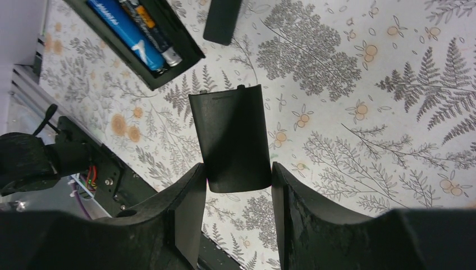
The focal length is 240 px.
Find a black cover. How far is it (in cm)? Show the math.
Pixel: (228, 111)
Endpoints: (200, 146), (266, 134)
Size in pixels = sqrt((266 - 200)^2 + (146 - 134)^2) = 67 px
True size ≈ 3.8 cm
Depth = focal length * true size / size in pixels = 240 * 3.8 / 67 = 13.6 cm
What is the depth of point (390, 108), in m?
0.245
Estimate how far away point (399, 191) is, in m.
0.252
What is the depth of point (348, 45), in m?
0.254
